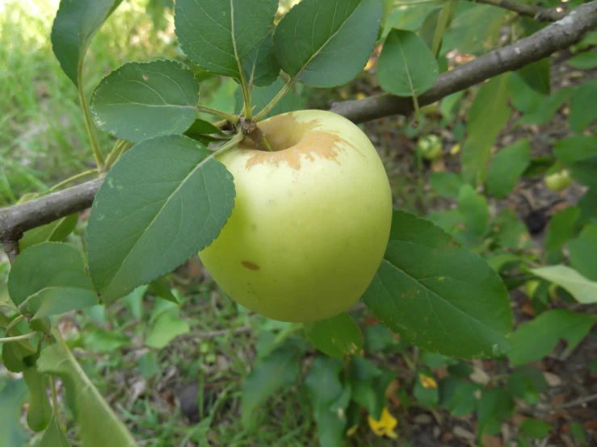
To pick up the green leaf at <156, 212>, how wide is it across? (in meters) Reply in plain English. The physical width of the green leaf at <156, 212> comes out to 0.035 meters.
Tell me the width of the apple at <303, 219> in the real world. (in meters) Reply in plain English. The width of the apple at <303, 219> is 0.067 meters.
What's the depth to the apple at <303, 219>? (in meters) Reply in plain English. From where the picture was taken, the apple at <303, 219> is about 0.198 meters away.
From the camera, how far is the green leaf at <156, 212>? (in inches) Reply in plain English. The green leaf at <156, 212> sits 7.7 inches from the camera.
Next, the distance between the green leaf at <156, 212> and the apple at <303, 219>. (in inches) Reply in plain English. In the real scene, the green leaf at <156, 212> and the apple at <303, 219> are separated by 1.7 inches, point to point.
